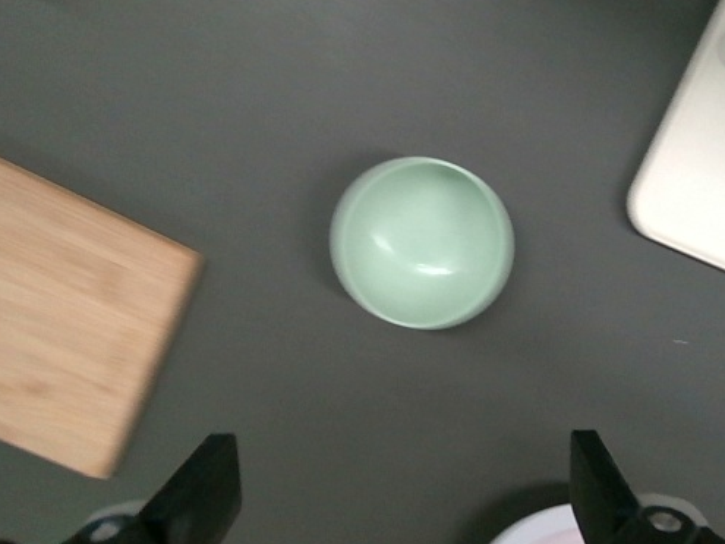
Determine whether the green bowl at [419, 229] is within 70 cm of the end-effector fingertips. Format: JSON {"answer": true}
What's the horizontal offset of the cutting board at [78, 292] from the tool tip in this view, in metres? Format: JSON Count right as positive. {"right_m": -0.306}
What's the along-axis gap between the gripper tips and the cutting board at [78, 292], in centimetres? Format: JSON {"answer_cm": 32.5}
